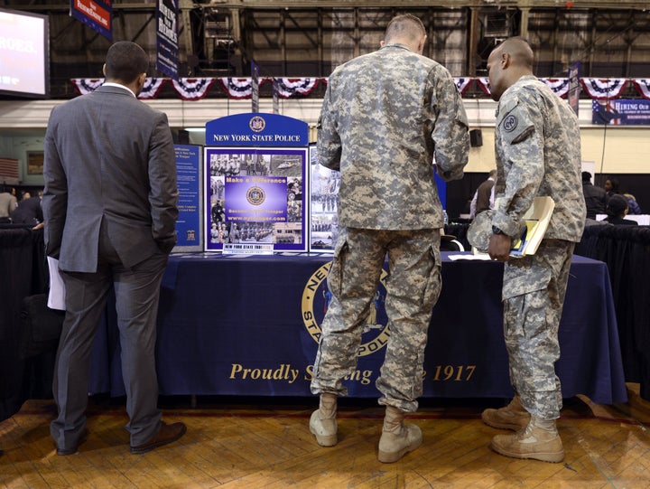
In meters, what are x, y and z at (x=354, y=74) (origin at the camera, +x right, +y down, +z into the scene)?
(0.11, -0.66, 1.88)

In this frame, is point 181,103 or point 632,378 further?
point 181,103

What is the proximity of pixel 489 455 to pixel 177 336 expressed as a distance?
4.91 feet

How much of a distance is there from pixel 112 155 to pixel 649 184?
45.8ft

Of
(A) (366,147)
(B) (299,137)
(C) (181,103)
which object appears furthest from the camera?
(C) (181,103)

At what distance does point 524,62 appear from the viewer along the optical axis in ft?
6.56

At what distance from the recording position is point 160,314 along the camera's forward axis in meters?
2.33

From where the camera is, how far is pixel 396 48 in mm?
1891

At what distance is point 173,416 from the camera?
237 cm

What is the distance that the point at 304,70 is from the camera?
14.1 meters

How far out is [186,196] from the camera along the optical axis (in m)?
2.53

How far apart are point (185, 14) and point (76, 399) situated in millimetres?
13235

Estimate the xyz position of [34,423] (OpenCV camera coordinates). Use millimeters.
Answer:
(-1365, 840, 2281)

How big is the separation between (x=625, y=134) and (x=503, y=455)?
41.5 feet

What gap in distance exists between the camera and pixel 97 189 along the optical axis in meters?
1.85

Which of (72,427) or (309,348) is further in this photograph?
(309,348)

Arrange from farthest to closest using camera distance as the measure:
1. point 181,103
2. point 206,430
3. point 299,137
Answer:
point 181,103 → point 299,137 → point 206,430

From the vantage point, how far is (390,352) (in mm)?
1934

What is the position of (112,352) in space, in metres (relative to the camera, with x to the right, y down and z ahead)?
(-1.03, 0.52, 2.35)

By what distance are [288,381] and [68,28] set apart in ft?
51.0

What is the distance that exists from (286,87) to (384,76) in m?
10.7

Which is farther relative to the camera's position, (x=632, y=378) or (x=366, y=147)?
(x=632, y=378)

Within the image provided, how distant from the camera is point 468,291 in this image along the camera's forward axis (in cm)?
229
